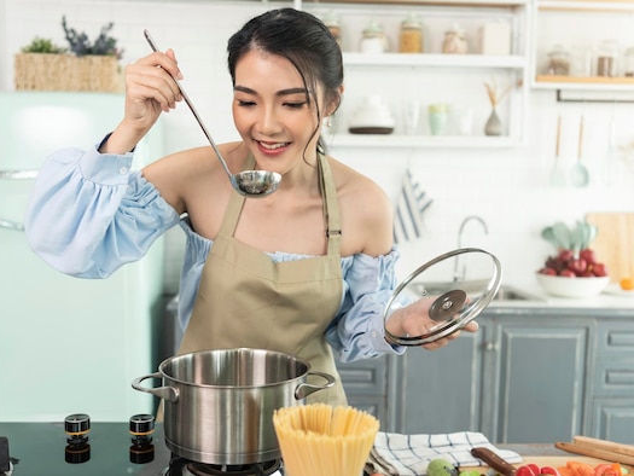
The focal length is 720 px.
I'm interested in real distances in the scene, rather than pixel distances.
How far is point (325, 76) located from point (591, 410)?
8.88 ft

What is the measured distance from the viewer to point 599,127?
171 inches

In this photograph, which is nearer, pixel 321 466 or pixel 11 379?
pixel 321 466

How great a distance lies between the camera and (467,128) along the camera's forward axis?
4.10 metres

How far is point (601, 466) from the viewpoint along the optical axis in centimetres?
143

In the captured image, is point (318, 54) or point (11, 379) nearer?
point (318, 54)

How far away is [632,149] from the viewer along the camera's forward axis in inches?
171

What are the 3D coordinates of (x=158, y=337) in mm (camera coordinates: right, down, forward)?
(-858, 541, 3900)

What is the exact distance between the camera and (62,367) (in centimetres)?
351

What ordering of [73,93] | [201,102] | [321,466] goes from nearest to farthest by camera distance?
1. [321,466]
2. [73,93]
3. [201,102]

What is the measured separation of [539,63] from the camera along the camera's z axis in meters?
4.30

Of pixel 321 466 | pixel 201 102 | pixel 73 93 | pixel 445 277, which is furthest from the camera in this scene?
pixel 201 102

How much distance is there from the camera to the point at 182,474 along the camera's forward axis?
1.32m

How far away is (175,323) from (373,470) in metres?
2.29

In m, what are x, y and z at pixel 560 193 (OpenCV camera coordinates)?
(1.47, -0.27, 4.37)

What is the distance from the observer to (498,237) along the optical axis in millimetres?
4368

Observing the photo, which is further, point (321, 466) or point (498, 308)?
point (498, 308)

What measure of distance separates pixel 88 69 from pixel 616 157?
3061mm

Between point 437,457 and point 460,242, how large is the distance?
2.89 m

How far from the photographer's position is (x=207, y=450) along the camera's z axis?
1.25 meters

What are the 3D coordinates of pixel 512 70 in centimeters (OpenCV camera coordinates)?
(114, -97, 420)

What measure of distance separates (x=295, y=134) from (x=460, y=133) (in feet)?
8.76

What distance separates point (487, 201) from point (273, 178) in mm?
2832
